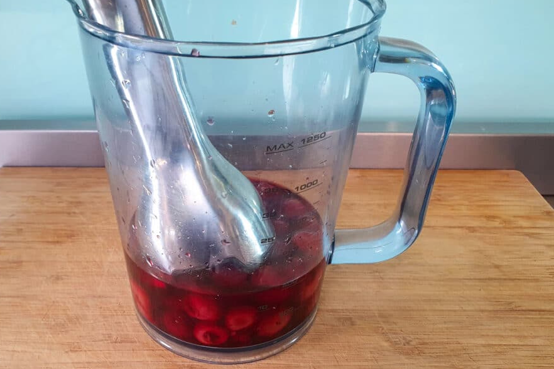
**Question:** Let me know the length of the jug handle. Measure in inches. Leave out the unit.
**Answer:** 4.1

